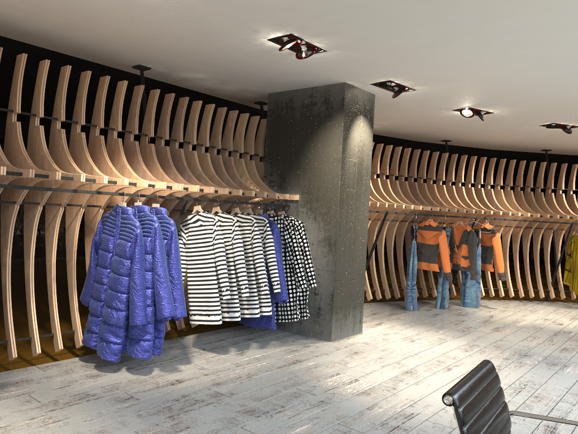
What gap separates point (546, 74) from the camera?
470 cm

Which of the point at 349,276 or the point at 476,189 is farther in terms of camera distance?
the point at 476,189

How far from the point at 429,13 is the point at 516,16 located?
0.59 metres

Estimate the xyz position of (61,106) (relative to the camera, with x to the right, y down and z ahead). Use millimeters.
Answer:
(-1964, -880, 4326)

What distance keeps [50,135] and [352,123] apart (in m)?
3.02

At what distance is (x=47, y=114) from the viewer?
9.30 metres

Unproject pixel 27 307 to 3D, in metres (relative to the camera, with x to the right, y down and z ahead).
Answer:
(-2.18, 0.83, 4.18)

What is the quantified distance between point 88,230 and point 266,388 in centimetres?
221

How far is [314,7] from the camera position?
346cm

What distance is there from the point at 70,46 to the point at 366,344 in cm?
415

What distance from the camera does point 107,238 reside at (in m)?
4.12

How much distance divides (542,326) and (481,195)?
2.74 m

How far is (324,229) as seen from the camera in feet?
17.9

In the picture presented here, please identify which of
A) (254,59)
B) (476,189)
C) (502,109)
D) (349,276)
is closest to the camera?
(254,59)

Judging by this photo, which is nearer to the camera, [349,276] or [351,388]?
[351,388]

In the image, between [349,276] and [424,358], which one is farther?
[349,276]

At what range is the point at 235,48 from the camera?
4.44 m

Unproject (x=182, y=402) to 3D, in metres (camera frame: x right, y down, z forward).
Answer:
(-0.74, 1.34, 3.47)

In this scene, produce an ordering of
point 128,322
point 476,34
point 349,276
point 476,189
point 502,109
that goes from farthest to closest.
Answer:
point 476,189, point 502,109, point 349,276, point 128,322, point 476,34

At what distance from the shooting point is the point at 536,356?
5.22 metres

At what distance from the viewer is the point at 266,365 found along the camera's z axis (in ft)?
14.5

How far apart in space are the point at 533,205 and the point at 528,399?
5804 mm

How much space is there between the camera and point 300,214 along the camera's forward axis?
5674mm
